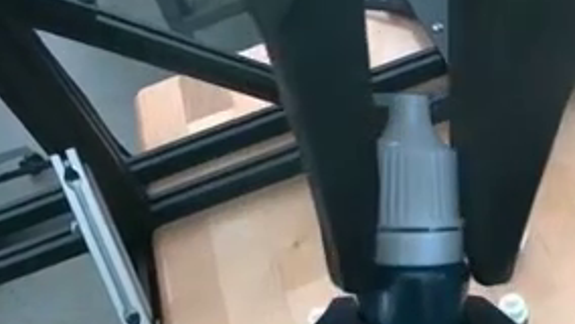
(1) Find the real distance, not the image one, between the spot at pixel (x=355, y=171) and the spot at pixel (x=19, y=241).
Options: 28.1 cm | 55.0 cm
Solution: 55.0 cm
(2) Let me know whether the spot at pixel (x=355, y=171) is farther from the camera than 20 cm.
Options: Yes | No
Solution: No
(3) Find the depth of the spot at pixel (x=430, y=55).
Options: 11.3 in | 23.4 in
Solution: 23.4 in
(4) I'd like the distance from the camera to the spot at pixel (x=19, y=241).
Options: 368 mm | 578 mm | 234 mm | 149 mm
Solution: 578 mm
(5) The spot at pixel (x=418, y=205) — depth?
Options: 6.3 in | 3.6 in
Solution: 3.6 in
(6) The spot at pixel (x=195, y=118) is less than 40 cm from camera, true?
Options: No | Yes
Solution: No
